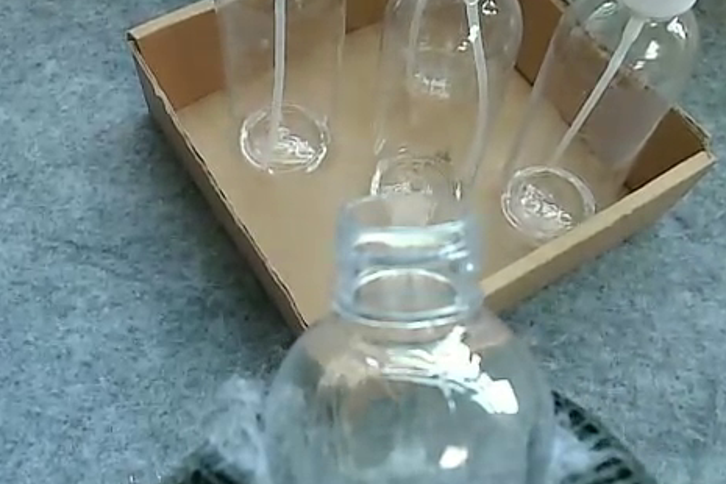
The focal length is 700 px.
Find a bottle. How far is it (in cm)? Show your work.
Position in the image: (623, 47)
Edges: (545, 56), (671, 107)
Size in the image = √((671 − 545)² + (107 − 56)²) = 136 px
Actual size ≈ 4.0 cm
Depth = focal length × actual size ÷ size in the image = 700 × 4.0 ÷ 136 = 20.6 cm
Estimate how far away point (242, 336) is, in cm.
25.2
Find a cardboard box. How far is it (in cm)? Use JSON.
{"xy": [277, 219], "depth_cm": 27.3}
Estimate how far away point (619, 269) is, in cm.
27.1
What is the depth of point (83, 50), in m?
0.309
